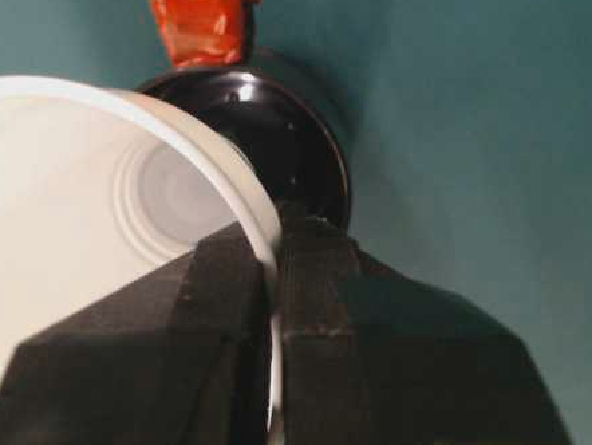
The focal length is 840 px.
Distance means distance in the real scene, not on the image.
Find the distance between point (28, 2) and point (433, 75). Answer in a sentence.
distance from point (28, 2) to point (433, 75) is roughly 13.4 cm
Length of the straight line joining point (105, 239) and point (291, 115)? Answer in a sentence.
The actual distance between point (105, 239) and point (291, 115) is close to 6.8 cm.
what depth is the paper cup at pixel (24, 263) at
Answer in a sentence.
Looking through the camera, the paper cup at pixel (24, 263) is about 15.7 cm away.
